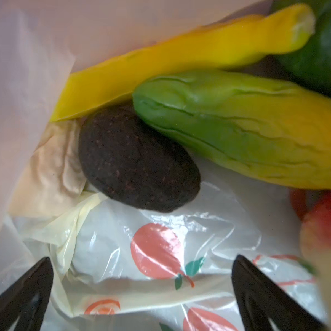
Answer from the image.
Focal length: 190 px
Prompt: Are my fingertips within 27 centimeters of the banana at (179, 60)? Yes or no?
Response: yes

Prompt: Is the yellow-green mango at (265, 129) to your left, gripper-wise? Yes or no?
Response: no

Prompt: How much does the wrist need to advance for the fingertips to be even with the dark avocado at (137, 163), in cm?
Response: It's 3.4 centimeters.

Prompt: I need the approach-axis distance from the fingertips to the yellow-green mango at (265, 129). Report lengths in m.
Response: Still 0.021 meters.

